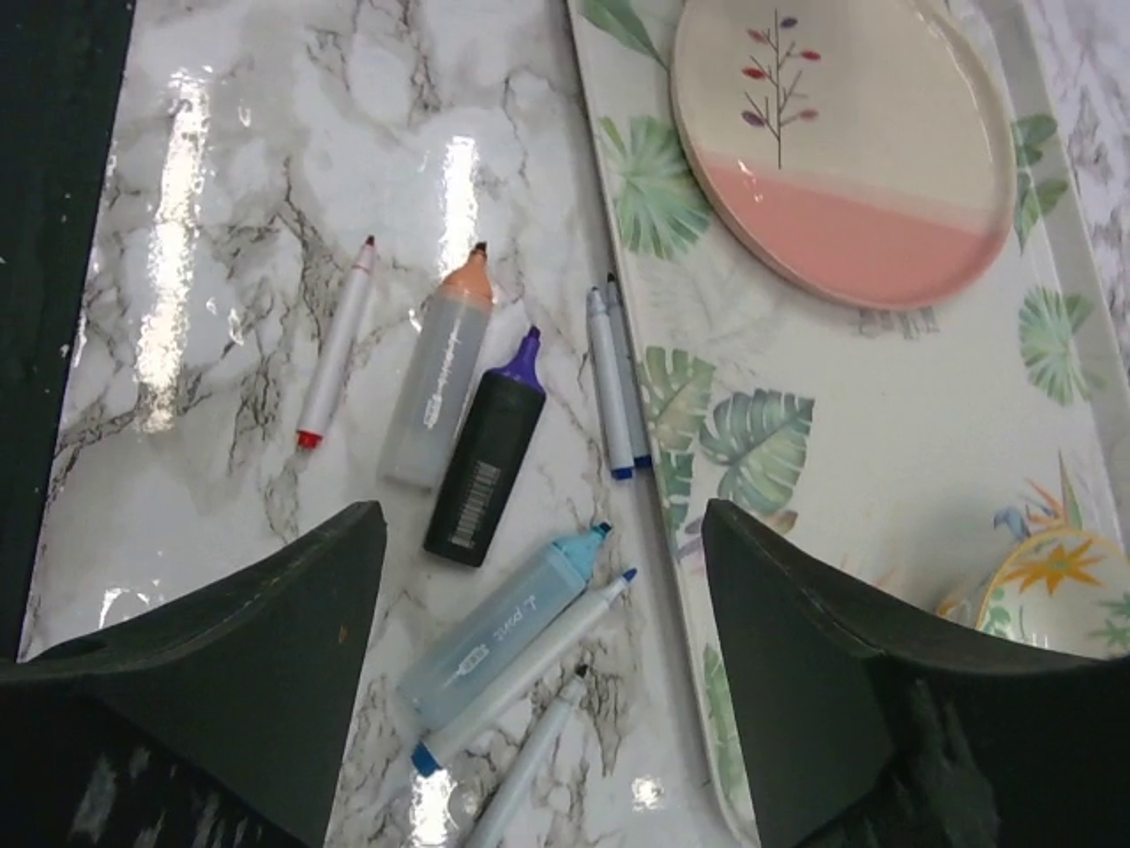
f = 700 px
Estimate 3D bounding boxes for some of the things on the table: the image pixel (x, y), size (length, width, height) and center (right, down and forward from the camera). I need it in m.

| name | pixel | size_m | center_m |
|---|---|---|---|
| black purple highlighter | [497, 433] | [0.094, 0.026, 0.017] | [-0.029, 0.008, 0.275] |

